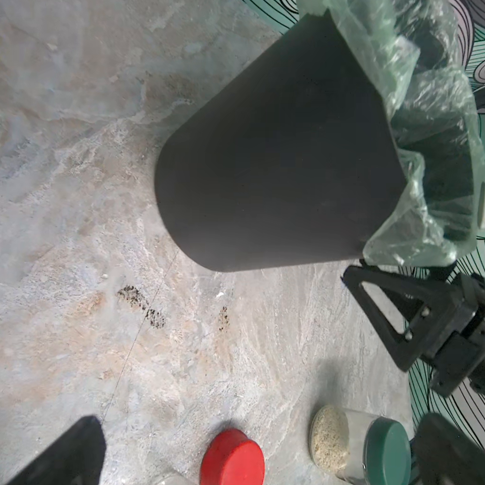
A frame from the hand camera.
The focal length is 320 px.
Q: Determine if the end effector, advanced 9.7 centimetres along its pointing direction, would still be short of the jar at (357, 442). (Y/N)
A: Y
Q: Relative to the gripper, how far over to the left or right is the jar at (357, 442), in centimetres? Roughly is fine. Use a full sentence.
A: In the left-right direction, the jar at (357, 442) is displaced from the claw by 13 centimetres to the right.
